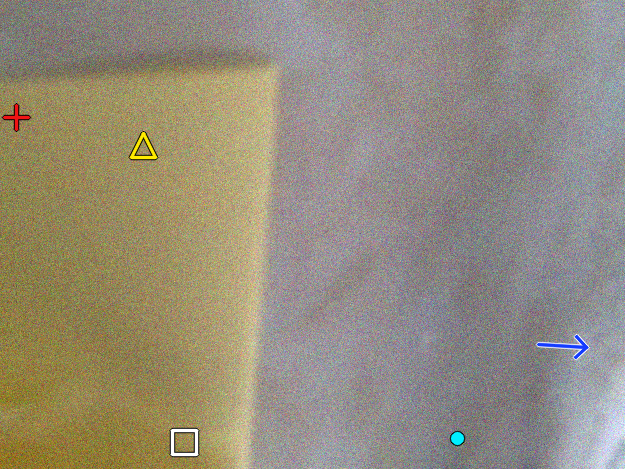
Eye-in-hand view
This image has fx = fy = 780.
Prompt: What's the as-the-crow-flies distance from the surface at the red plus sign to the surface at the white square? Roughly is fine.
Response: 5cm or so.

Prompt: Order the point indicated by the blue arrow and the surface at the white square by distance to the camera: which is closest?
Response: The surface at the white square is closest.

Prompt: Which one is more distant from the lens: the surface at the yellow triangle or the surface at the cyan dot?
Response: The surface at the cyan dot is deeper.

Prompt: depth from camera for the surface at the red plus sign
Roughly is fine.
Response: About 7cm.

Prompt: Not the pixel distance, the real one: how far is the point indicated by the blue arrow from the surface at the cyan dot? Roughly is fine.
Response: They're about 15cm apart.

